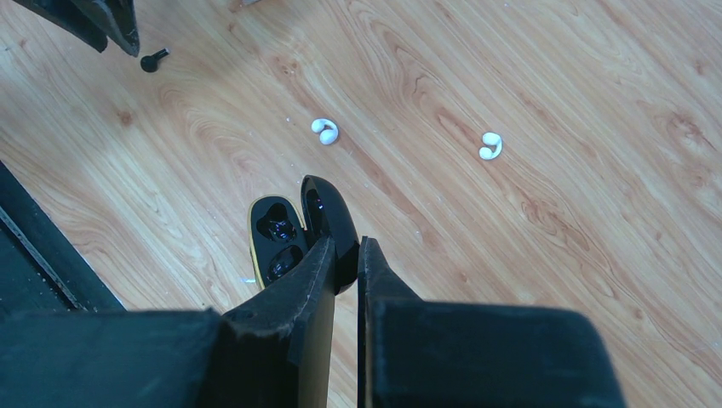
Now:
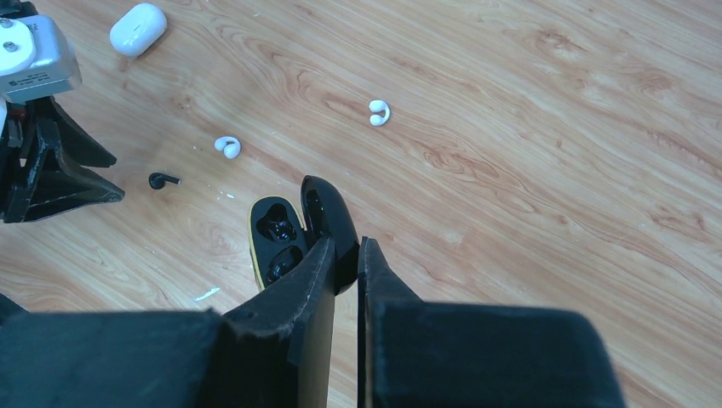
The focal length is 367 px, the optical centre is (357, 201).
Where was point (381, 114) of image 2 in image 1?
[492, 148]
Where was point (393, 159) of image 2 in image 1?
[490, 199]
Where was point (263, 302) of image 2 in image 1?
on the gripper
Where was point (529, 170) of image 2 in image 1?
[620, 253]
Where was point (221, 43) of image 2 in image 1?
[346, 16]
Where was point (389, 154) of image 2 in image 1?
[487, 192]
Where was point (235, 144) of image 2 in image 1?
[333, 131]
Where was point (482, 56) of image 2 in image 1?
[609, 121]
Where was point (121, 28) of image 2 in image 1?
out of view
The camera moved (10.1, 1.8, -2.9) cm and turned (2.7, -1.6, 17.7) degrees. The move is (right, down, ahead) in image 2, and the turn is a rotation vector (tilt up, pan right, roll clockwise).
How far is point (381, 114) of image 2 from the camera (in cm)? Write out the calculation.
Match in image 1: (492, 148)
Lens distortion: small
With the camera's turn undone = (492, 148) rotated by (-2.7, 1.6, -17.7) degrees = (482, 125)
Disparity in x = 482 - 381 = 101 px
Pixels from centre = 482 - 357 = 125 px
Depth = (focal length · move right - pixels from centre · move ahead) / disparity = (367 · 10.1 - 125 · (-2.9)) / 101 = (3706.7 - (-362.5)) / 101 = 4069.2 / 101 = 40.3 cm
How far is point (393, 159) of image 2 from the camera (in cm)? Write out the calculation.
Match in image 1: (490, 199)
Lens distortion: small
With the camera's turn undone = (490, 199) rotated by (-2.7, 1.6, -17.7) degrees = (497, 174)
Disparity in x = 497 - 393 = 104 px
Pixels from centre = 497 - 357 = 140 px
Depth = (focal length · move right - pixels from centre · move ahead) / disparity = (367 · 10.1 - 140 · (-2.9)) / 104 = (3706.7 - (-406)) / 104 = 4112.7 / 104 = 39.5 cm
